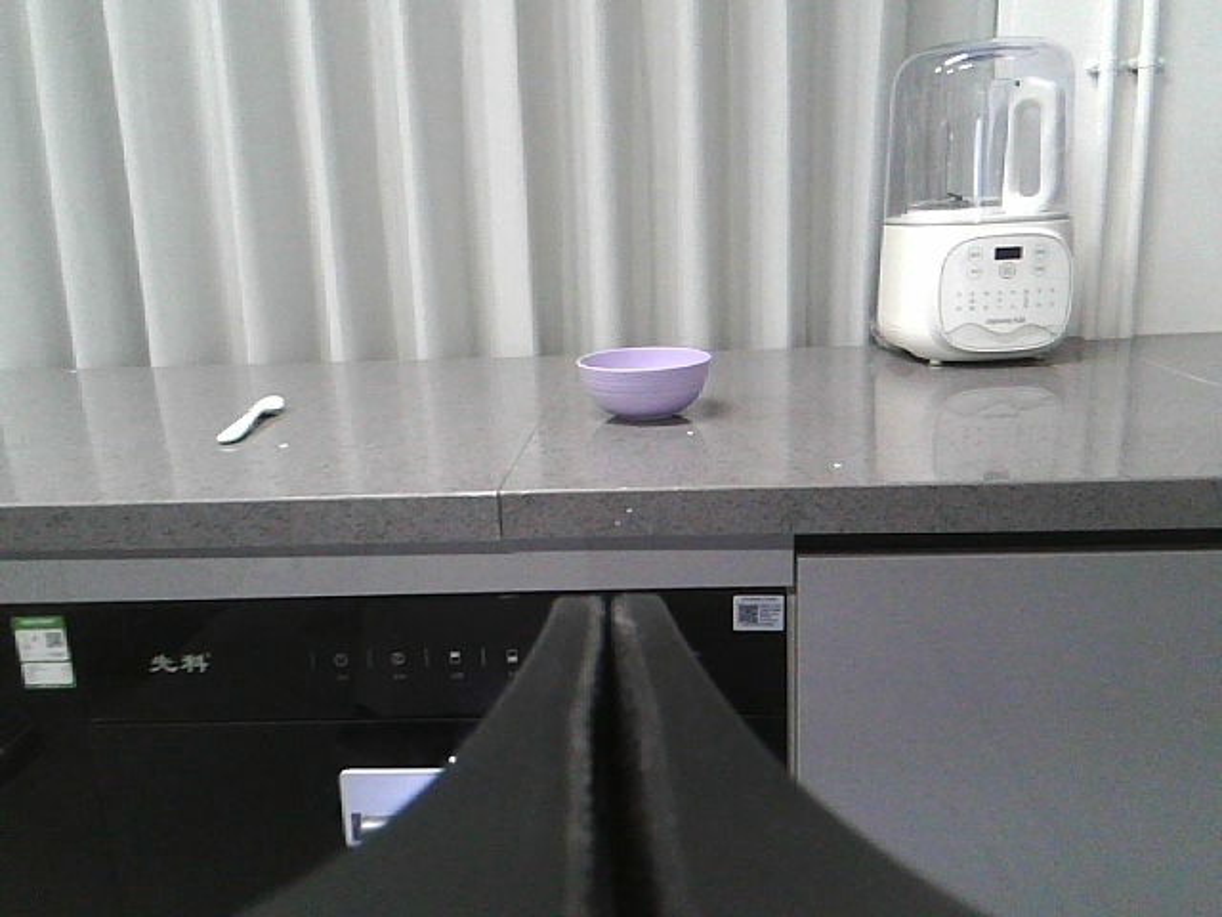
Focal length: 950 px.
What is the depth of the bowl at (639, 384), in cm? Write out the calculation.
True span ≈ 11.5 cm
Opposite edges: (585, 384), (703, 384)
Apparent span = 703 - 585 = 118 px
Distance = focal length * true span / apparent span = 950 * 11.5 / 118 = 92.6 cm
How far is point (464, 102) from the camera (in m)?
1.319
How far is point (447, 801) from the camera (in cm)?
7.7
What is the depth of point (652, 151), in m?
1.315
